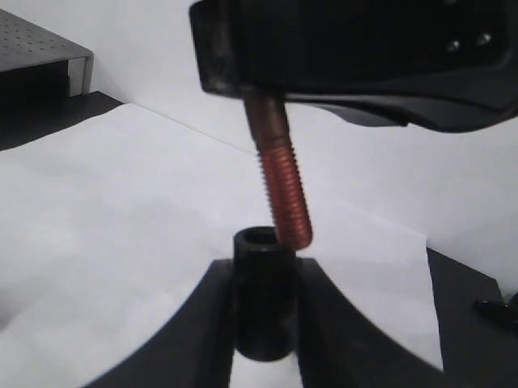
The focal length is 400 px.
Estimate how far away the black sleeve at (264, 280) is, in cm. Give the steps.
Physical size ≈ 3.7 cm
Edge pixels: (264, 226), (264, 361)
Size in the image = 361 - 226 = 135 px
Distance = focal length * physical size / size in the image = 400 * 3.7 / 135 = 11.0 cm
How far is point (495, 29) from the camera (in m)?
0.084
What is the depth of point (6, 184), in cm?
45.7
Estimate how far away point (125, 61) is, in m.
0.671
